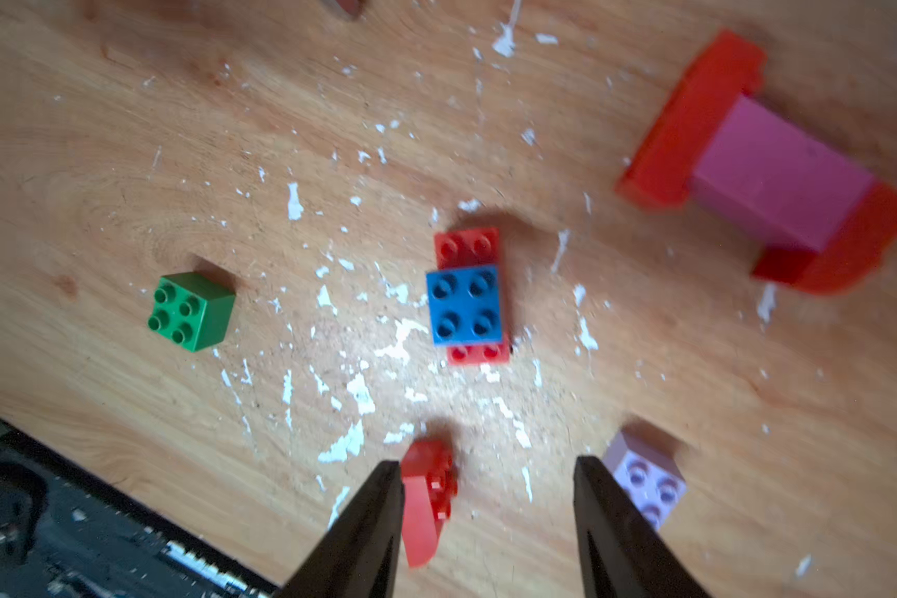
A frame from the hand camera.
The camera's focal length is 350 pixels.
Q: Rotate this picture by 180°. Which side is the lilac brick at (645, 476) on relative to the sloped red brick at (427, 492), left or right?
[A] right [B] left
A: B
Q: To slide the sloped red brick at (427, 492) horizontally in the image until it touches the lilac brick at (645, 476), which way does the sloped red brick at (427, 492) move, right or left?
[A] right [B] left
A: A
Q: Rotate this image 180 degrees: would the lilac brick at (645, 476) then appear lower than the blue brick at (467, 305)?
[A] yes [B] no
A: B
